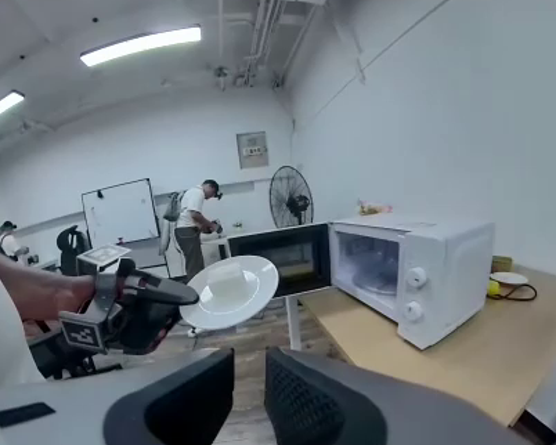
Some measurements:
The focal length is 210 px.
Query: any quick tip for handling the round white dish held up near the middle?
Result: grip the rim and keep it level
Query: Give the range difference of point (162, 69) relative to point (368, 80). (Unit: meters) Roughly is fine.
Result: 0.8 meters.
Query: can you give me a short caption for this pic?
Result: gripper work in a busy workshop
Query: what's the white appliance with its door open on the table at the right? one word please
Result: microwave
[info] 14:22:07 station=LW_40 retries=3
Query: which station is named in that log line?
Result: the station is LW_40.
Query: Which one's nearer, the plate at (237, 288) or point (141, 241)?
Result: That's the plate at (237, 288).
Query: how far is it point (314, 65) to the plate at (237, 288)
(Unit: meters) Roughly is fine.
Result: Around 2.8 meters, point to point.
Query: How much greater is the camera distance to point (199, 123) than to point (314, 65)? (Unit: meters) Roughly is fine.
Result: Just about 0.7 meters.
